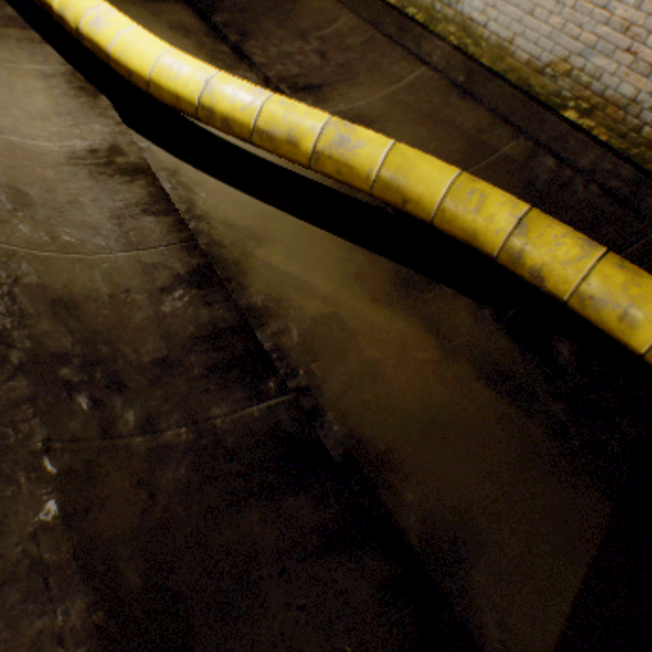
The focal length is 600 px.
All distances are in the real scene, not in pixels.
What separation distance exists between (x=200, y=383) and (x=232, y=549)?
831mm

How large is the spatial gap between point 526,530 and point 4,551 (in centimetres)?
238

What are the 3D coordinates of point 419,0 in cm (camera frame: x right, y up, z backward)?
(93, 324, -569)

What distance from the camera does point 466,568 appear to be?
122 inches

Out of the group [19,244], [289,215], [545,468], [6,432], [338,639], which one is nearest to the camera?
[6,432]

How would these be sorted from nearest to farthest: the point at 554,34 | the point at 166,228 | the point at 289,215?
1. the point at 166,228
2. the point at 289,215
3. the point at 554,34

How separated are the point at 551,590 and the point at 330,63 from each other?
15.9 ft

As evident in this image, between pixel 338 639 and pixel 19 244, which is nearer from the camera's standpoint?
pixel 338 639

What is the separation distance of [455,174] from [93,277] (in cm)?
237

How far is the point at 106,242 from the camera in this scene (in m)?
3.58

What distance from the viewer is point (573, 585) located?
10.4 ft

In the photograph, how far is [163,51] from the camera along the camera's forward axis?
4.24 m

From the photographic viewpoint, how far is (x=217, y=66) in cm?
575

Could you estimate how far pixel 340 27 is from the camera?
20.2ft

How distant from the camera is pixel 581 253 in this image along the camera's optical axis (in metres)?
3.70

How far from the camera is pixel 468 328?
4114 millimetres

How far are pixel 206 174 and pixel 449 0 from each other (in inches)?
116

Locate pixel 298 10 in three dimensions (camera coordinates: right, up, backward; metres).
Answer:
(-0.31, 3.63, -6.44)

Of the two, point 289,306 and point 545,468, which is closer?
point 545,468

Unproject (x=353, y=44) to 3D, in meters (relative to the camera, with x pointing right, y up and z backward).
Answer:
(0.29, 2.97, -6.00)

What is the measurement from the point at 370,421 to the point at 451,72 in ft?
12.1

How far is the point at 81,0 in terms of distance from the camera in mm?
4561

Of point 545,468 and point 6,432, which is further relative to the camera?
point 545,468
